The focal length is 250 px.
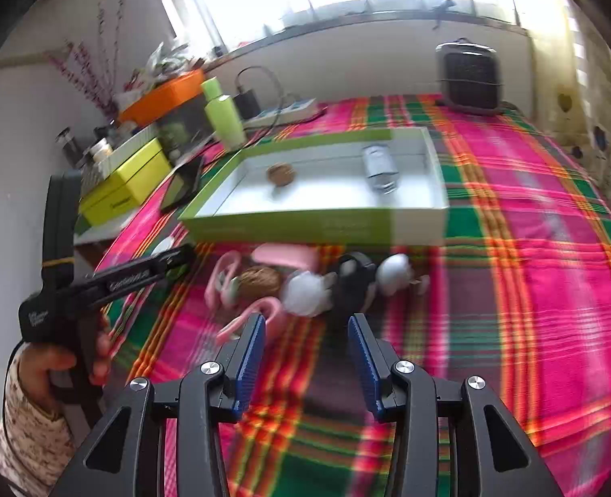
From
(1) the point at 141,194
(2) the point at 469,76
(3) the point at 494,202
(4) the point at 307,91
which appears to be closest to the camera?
(3) the point at 494,202

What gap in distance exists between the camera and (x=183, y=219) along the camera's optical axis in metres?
0.23

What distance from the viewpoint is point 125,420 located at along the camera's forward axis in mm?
47

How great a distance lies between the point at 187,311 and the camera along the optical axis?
0.628 ft

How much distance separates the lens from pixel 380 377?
2.77 inches

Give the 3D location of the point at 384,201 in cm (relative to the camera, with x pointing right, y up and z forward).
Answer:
(7.0, 4.2, 21.1)

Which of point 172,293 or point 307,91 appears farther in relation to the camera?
point 307,91

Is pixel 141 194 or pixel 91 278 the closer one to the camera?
pixel 91 278

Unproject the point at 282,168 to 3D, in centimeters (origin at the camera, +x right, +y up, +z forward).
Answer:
(-2.5, 8.9, 26.7)

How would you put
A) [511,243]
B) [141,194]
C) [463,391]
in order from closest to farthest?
[463,391] → [511,243] → [141,194]

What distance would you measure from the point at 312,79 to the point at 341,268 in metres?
0.62

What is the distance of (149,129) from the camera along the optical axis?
47.5cm

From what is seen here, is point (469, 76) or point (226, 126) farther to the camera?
point (226, 126)

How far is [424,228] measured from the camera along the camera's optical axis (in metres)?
0.15

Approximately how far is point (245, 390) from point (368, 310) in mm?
96

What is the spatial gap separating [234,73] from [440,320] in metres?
0.77

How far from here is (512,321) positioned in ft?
0.35

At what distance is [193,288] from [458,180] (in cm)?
27.4

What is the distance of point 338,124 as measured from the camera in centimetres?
38.5

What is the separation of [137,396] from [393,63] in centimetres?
70.7

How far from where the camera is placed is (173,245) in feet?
0.89

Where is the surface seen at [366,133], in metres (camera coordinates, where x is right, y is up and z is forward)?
(0.068, 0.130, 0.252)

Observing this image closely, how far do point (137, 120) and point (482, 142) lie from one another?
2.604ft
